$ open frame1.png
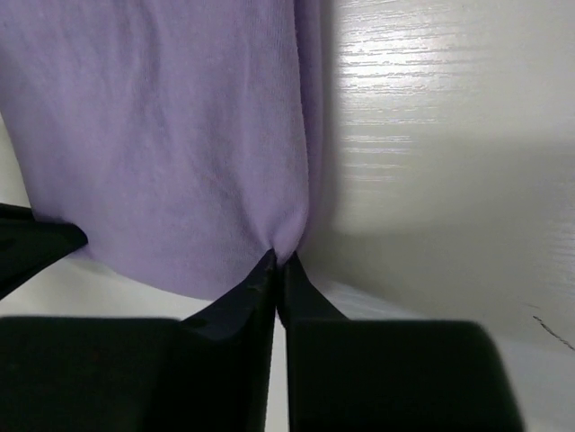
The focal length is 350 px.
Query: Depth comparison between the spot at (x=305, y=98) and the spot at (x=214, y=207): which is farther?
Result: The spot at (x=214, y=207) is further.
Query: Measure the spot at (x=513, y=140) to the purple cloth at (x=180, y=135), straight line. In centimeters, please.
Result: 11.9 cm or so.
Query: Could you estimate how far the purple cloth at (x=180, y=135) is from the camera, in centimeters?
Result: The purple cloth at (x=180, y=135) sits about 14.5 cm away.
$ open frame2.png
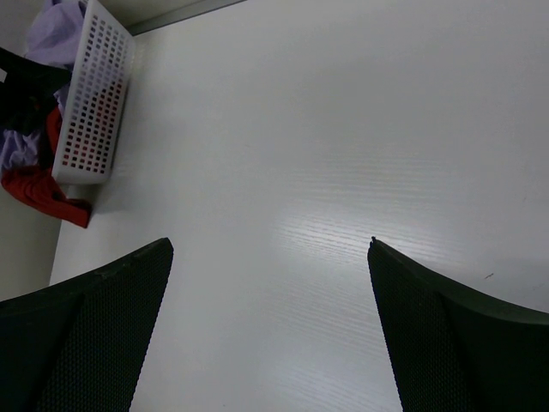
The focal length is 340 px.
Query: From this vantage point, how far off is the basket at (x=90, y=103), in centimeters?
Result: It's about 53.8 cm away.
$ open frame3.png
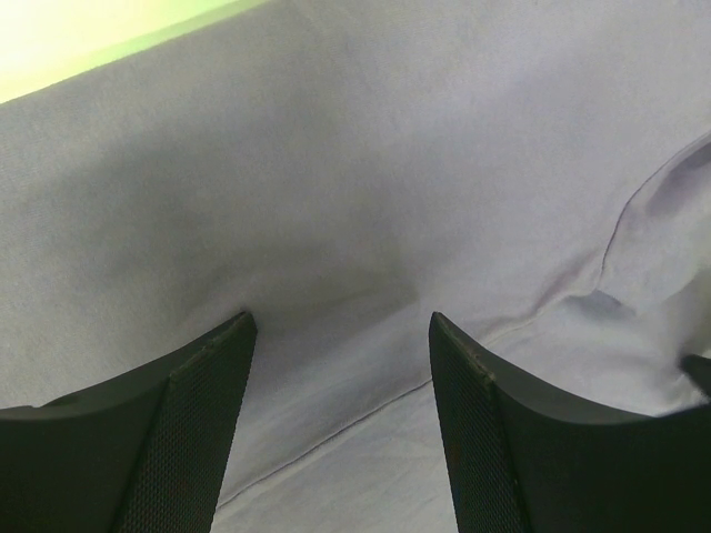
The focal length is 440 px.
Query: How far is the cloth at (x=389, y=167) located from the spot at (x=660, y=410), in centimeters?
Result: Looks like 22.2 cm.
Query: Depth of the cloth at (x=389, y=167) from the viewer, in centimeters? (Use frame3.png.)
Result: Maybe 15.3 cm.
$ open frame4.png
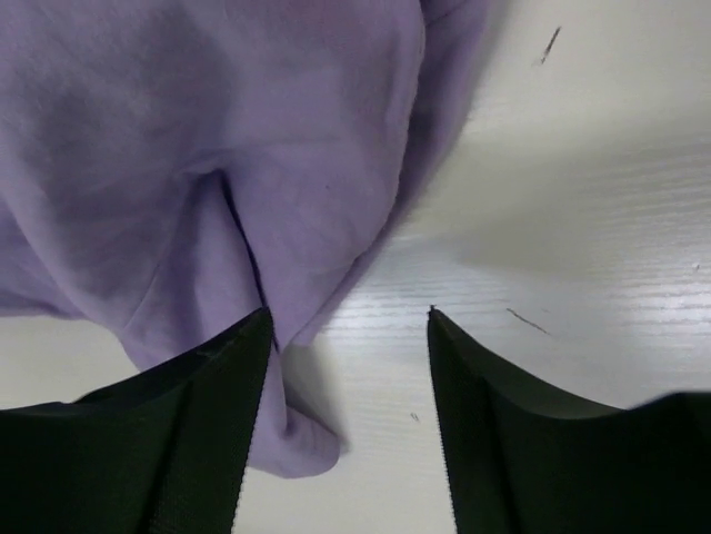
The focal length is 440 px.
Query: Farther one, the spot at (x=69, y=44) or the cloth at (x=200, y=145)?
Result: The cloth at (x=200, y=145) lies farther out.
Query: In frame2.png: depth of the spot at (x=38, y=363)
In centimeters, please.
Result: Roughly 7.0 cm from the viewpoint.
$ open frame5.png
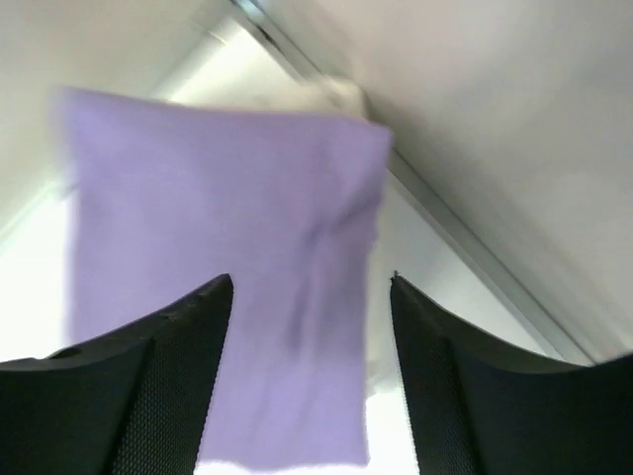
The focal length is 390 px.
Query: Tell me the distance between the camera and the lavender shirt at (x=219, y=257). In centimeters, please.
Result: 24.7 cm from the camera.
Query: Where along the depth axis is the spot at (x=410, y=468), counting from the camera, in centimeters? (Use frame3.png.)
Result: Its depth is about 19.3 cm.
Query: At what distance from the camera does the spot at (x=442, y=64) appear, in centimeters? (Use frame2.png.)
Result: The camera is 31.3 cm from the spot at (x=442, y=64).
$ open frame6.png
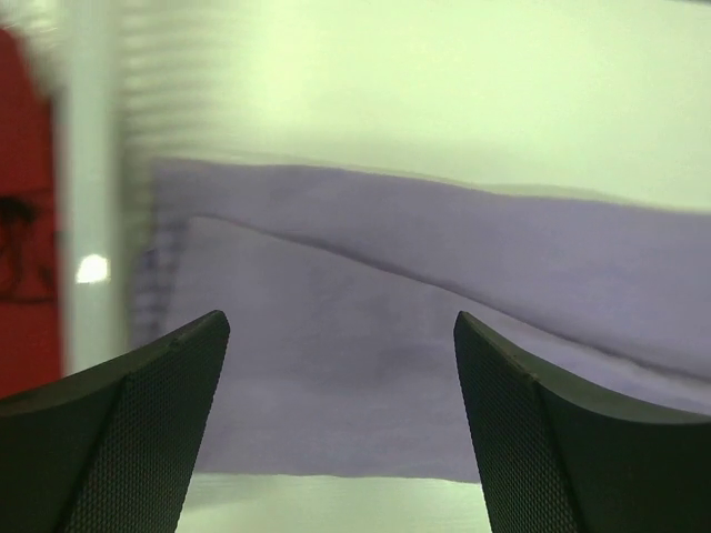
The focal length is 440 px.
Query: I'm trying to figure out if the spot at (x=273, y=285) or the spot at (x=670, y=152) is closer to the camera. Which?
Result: The nearer one is the spot at (x=273, y=285).
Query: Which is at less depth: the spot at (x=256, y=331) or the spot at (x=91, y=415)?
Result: The spot at (x=91, y=415) is closer.
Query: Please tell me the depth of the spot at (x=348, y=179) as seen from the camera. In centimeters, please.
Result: That's 25.3 cm.
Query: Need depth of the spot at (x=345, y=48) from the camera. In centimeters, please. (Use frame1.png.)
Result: Depth: 10.8 cm.
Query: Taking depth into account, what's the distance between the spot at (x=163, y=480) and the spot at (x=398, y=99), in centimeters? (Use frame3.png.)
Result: My estimate is 12.9 cm.
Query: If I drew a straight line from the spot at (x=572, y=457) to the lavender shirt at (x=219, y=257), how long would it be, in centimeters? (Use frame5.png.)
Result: My estimate is 22.4 cm.
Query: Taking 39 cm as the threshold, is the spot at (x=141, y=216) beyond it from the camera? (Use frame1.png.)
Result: Nope.
